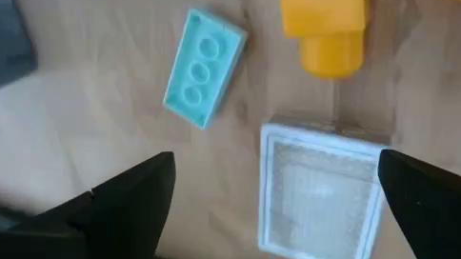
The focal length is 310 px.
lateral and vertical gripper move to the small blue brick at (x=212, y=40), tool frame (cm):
left: 2.9 / up: 3.1
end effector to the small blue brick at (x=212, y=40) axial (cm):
8.3
